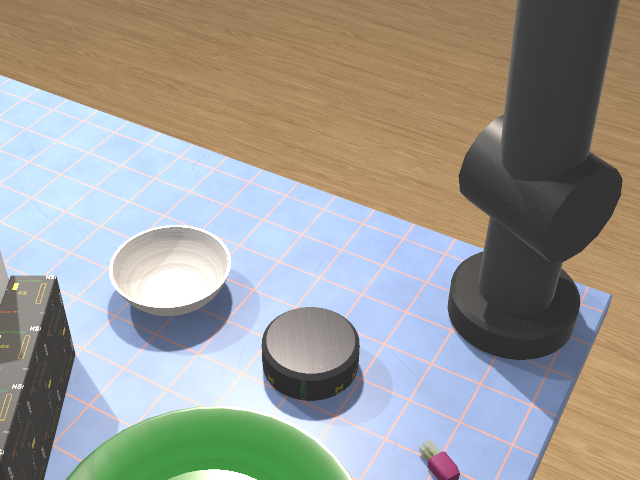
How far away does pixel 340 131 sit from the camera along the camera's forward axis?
264.5 cm

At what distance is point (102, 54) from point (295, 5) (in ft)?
2.318

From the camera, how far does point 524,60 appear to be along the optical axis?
656mm

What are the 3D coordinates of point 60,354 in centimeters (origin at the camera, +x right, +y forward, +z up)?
(-21.8, 76.9, -9.6)

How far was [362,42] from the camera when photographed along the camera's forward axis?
119.24 inches

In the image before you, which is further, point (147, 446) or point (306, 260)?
point (306, 260)

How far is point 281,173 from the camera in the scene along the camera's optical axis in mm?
2493

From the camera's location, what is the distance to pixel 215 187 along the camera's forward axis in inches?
39.48

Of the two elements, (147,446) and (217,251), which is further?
(217,251)

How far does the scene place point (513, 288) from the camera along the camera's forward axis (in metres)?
0.798

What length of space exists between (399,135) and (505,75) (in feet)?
1.603

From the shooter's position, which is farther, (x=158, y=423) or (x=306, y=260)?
(x=306, y=260)

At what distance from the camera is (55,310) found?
0.752 metres

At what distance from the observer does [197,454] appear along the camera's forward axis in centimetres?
73.4

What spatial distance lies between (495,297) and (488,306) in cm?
1.3

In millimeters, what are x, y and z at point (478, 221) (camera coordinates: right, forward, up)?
(407, 2356, 48)

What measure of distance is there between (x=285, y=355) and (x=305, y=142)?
6.110 feet
